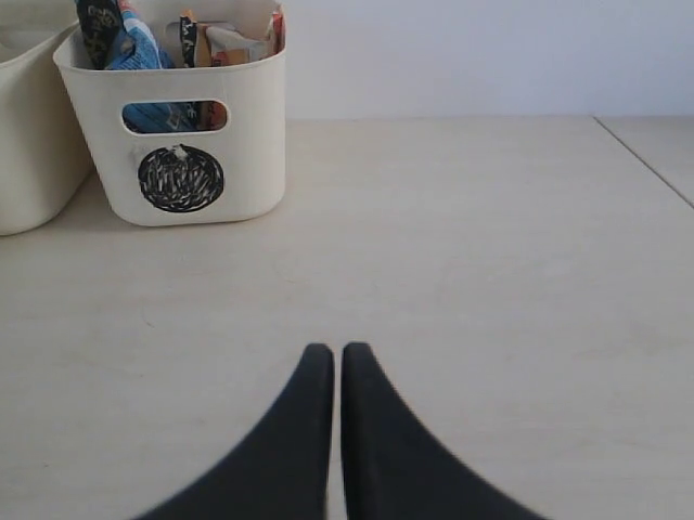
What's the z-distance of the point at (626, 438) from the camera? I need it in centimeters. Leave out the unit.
30.4

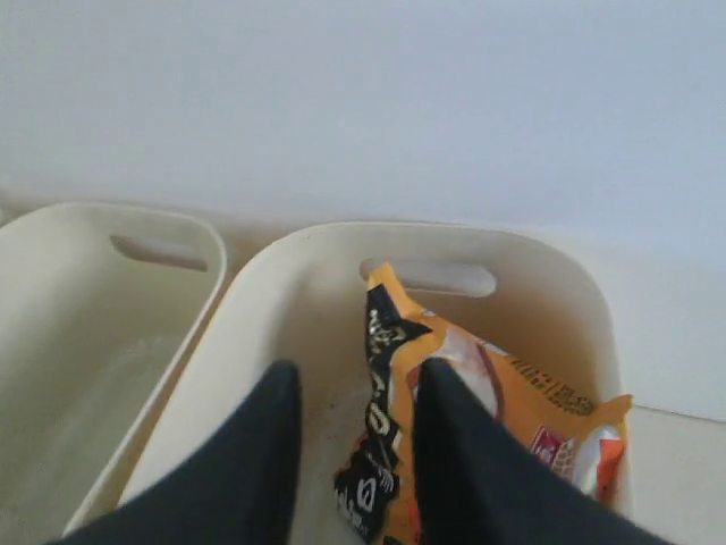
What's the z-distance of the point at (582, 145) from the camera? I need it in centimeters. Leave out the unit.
22.1

